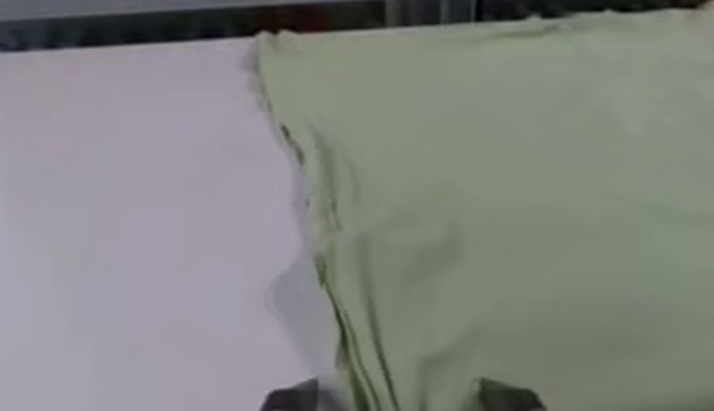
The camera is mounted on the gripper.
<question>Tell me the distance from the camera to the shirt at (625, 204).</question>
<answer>0.330 metres</answer>
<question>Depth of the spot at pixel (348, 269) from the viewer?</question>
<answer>0.279 metres</answer>
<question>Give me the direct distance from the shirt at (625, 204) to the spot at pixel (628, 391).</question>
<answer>0.136 metres</answer>
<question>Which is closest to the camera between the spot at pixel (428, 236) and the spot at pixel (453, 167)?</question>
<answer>the spot at pixel (428, 236)</answer>
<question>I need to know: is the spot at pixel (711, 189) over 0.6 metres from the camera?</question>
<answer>nope</answer>
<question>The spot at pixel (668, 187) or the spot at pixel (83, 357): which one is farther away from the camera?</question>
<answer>the spot at pixel (668, 187)</answer>
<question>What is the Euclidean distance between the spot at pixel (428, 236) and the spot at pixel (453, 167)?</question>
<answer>0.076 metres</answer>
